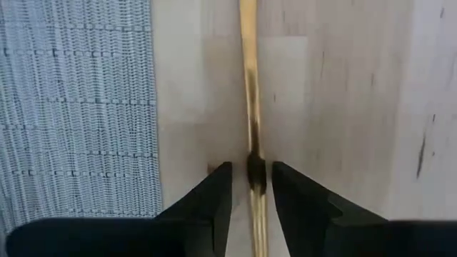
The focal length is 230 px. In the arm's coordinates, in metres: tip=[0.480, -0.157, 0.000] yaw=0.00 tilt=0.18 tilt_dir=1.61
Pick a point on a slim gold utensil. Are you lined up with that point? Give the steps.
Slim gold utensil: at (250, 107)
Where the gripper would land: (251, 169)
Offset right in the image ≈ -0.001 m
Offset up in the image ≈ 0.029 m
Image right, in the arm's axes = (cos(yaw), sin(yaw)) = (cos(0.00), sin(0.00)) = (1.000, 0.000)
Image up, in the arm's axes = (-sin(yaw), cos(yaw)) = (0.000, 1.000)
Move = offset right × image right + offset up × image up = -0.001 × (1.000, 0.000) + 0.029 × (0.000, 1.000) = (-0.001, 0.029) m
New position = tip + move = (0.480, -0.157) + (-0.001, 0.029) = (0.479, -0.128) m
Length of the move = √((-0.001)² + 0.029²) = 0.029 m
Lined up (within 0.02 m)? 0.029 ≥ 0.02, so no
